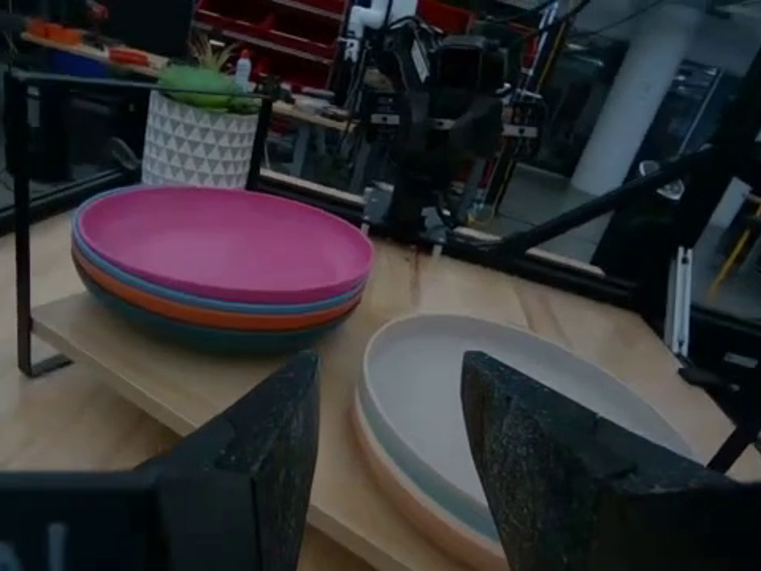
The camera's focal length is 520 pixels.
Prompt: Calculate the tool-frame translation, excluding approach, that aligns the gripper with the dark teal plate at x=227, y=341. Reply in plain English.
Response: To center the dark teal plate at x=227, y=341 on the tool axis, the gripper moves 80 millimeters to the left and 69 millimeters down.

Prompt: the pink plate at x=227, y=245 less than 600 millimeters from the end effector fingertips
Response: Yes.

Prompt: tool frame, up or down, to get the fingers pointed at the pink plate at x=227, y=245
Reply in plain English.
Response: To aim directly at the pink plate at x=227, y=245, the end effector must shift, in its own frame, down.

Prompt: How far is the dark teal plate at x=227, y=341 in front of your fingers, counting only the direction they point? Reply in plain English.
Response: To be level with the dark teal plate at x=227, y=341, the gripper must still advance 162 millimeters.

